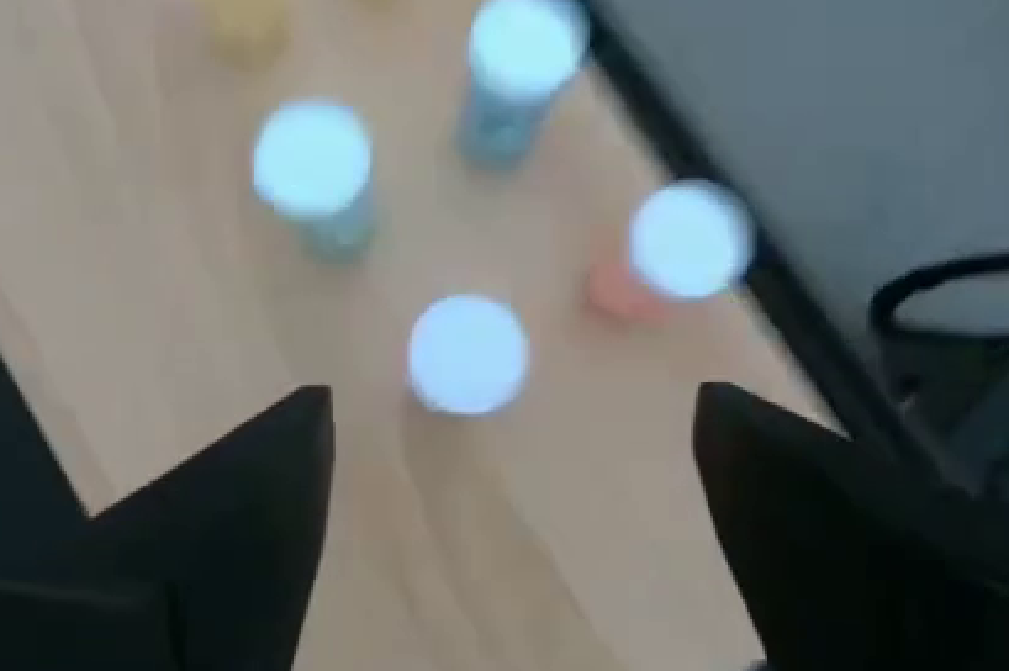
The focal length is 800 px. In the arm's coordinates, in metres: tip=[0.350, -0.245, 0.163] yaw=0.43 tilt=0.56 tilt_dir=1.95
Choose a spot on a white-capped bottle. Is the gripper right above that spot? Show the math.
White-capped bottle: at (469, 354)
Where the gripper would land: (475, 423)
Offset right in the picture ≈ -0.002 m
Offset up in the picture ≈ 0.015 m
Picture right, in the arm's axes = (cos(yaw), sin(yaw)) = (cos(0.43), sin(0.43)) = (0.909, 0.417)
Picture up, in the arm's axes = (-sin(yaw), cos(yaw)) = (-0.417, 0.909)
Move = offset right × picture right + offset up × picture up = -0.002 × (0.909, 0.417) + 0.015 × (-0.417, 0.909) = (-0.008, 0.013) m
Target = tip + move = (0.350, -0.245) + (-0.008, 0.013) = (0.342, -0.232) m
Length of the move = √((-0.008)² + 0.013²) = 0.015 m
Lined up (within 0.02 m)? 0.015 < 0.02, so yes
